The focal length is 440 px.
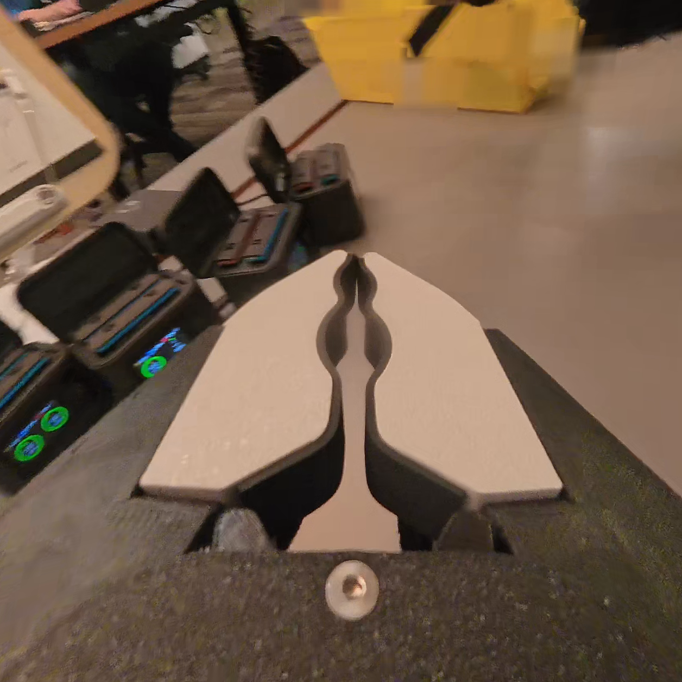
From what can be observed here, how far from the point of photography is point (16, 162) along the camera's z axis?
0.294 meters

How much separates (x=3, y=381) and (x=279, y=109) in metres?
0.513

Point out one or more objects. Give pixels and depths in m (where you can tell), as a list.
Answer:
- yellow bin (471, 72)
- worktop (572, 219): 0.277 m
- small charger (327, 202): 0.310 m

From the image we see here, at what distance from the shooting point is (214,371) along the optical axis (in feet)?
0.280

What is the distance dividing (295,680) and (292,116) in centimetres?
62.9

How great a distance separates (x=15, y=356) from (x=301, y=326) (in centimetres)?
25.2

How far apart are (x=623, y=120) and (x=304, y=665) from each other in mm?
426

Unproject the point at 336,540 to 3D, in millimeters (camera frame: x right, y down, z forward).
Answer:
(-1, 83, 199)

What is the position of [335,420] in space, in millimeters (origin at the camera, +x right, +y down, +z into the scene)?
(-1, 13, 76)

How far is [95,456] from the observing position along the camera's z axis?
71 mm

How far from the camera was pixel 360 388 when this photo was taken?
245mm

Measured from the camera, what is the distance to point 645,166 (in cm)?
28.6

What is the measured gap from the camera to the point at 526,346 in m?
0.228

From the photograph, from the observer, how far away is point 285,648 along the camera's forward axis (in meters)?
0.049

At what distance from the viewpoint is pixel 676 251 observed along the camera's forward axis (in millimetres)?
234
